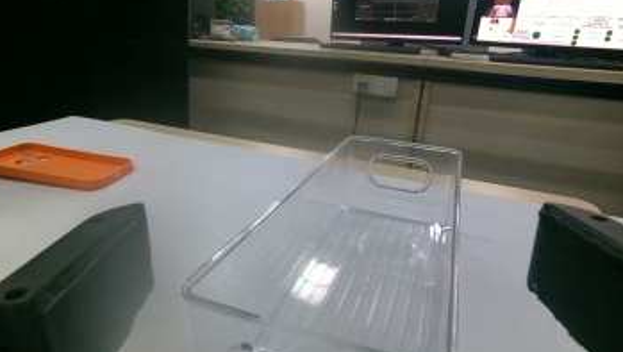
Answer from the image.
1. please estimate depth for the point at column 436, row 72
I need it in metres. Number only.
1.114
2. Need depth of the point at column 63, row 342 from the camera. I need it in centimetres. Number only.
5.6
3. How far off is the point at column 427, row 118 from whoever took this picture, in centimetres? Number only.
153.0
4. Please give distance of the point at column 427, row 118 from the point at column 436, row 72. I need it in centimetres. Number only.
43.3
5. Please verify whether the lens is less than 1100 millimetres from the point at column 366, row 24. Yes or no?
No.
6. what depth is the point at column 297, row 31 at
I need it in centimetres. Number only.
292.5
